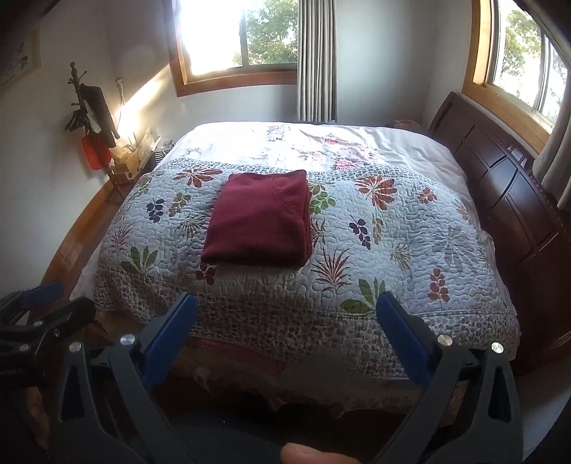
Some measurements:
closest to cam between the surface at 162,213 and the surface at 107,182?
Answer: the surface at 162,213
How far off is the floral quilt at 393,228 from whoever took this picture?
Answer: 60.9cm
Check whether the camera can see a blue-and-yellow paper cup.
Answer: no
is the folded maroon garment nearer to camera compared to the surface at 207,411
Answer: yes
